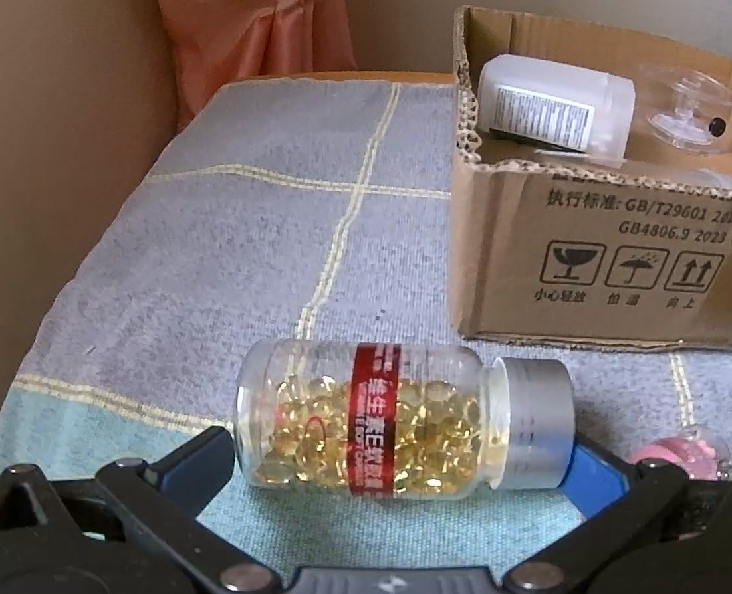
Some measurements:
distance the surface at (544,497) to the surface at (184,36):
25.4 inches
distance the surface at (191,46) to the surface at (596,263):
23.8 inches
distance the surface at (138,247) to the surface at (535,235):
7.5 inches
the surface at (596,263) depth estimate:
6.1 inches
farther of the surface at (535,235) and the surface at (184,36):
the surface at (184,36)
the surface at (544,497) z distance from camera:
5.7 inches
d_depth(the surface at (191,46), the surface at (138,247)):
13.0 inches
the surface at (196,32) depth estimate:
21.4 inches
